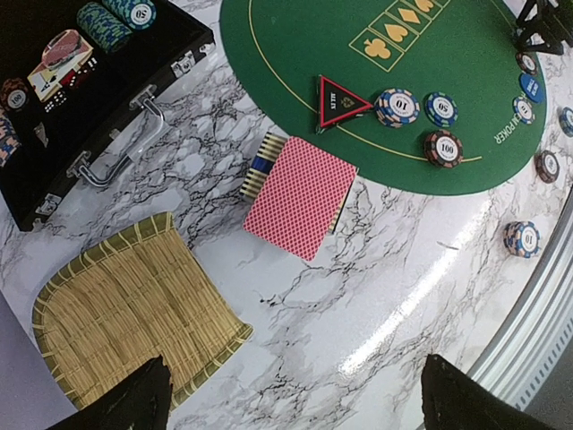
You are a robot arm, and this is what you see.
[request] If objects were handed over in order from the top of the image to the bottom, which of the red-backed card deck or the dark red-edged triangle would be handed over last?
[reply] the red-backed card deck
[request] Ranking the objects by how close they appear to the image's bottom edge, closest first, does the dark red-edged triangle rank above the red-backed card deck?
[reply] no
